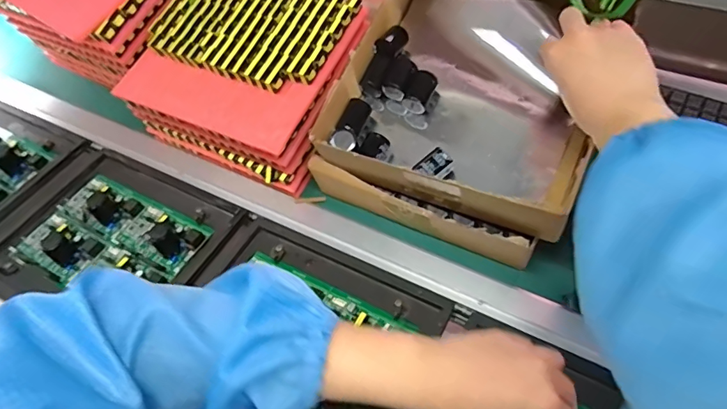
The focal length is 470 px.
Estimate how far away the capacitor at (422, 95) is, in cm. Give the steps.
Edges: (428, 71), (411, 113)
True span: about 5.3 cm
Span in pixels = sqrt((428 - 411)^2 + (113 - 71)^2) = 45 px
Distance = focal length * true span / span in pixels = 470 * 5.3 / 45 = 55.4 cm
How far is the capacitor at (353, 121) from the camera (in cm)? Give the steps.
Edges: (363, 100), (340, 149)
True span: about 6.2 cm
Span in pixels = sqrt((363 - 340)^2 + (149 - 100)^2) = 54 px
Distance = focal length * true span / span in pixels = 470 * 6.2 / 54 = 54.0 cm
